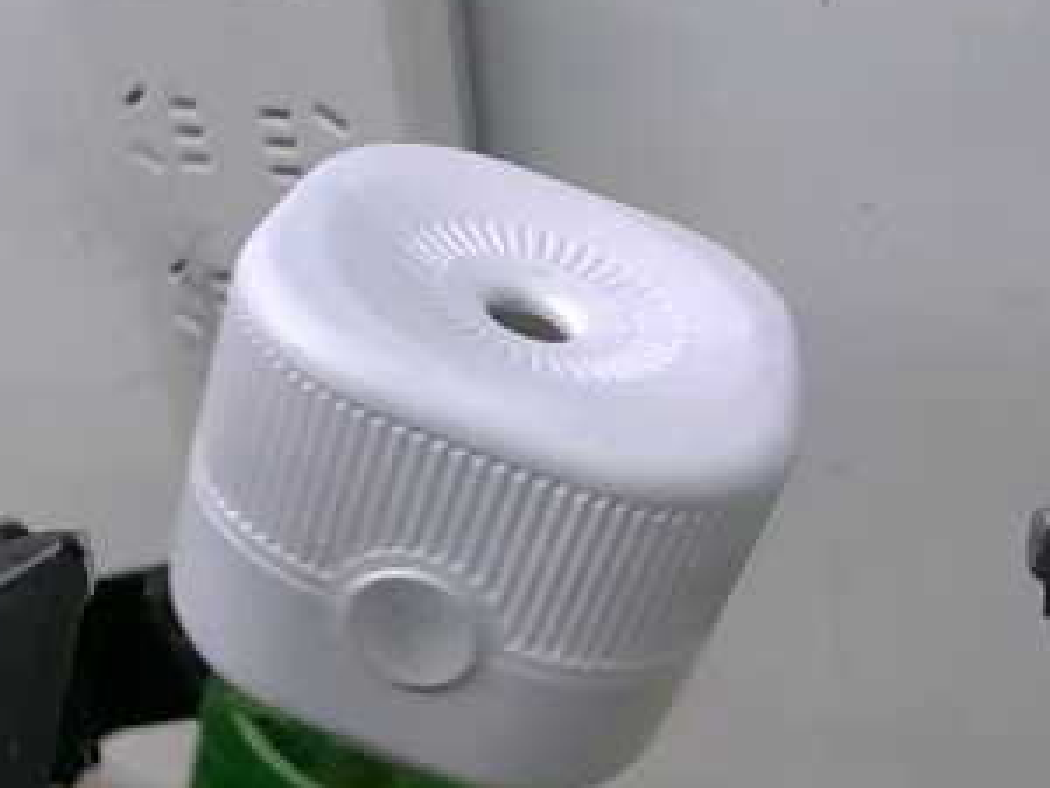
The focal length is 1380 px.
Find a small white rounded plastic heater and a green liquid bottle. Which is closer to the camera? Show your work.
Small white rounded plastic heater: at (498, 443), depth ≈ 10.4 cm
Green liquid bottle: at (281, 775), depth ≈ 14.0 cm
Compare the depths: 10.4 < 14.0
Closer: small white rounded plastic heater
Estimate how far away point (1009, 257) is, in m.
0.248
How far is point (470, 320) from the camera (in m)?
0.116
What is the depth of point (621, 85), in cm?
26.8
